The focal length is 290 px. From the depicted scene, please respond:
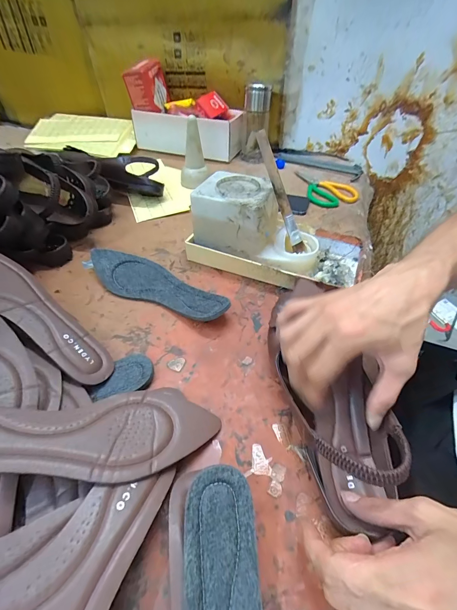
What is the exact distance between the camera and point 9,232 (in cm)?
40.2

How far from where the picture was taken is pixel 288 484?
27.5 centimetres

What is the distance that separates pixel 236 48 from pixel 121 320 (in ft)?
2.63

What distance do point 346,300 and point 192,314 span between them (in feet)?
0.66

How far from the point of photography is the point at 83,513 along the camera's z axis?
0.727 ft

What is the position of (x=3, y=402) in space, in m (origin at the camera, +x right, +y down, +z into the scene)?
(-0.202, 0.088, 0.263)

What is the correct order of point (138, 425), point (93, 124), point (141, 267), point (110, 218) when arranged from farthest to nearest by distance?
point (93, 124) → point (110, 218) → point (141, 267) → point (138, 425)

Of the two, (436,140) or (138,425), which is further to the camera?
(436,140)

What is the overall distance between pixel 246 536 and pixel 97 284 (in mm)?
388

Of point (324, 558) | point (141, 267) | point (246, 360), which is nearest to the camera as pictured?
point (324, 558)

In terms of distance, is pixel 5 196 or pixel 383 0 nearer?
pixel 5 196

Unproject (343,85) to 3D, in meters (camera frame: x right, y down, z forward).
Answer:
(0.290, -0.553, 0.740)

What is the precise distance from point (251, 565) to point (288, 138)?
93.0 cm

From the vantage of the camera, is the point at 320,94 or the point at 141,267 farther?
the point at 320,94

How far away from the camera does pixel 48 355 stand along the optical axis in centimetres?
31.7

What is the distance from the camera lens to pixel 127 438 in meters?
0.26

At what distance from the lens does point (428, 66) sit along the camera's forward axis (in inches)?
26.53

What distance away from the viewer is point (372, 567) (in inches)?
6.98

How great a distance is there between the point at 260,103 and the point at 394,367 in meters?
0.76

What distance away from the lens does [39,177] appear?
0.52 metres

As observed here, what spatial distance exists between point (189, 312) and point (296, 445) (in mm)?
206

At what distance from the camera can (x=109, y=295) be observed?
44.5cm

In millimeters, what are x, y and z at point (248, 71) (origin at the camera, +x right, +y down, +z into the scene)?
(51, -607, 761)
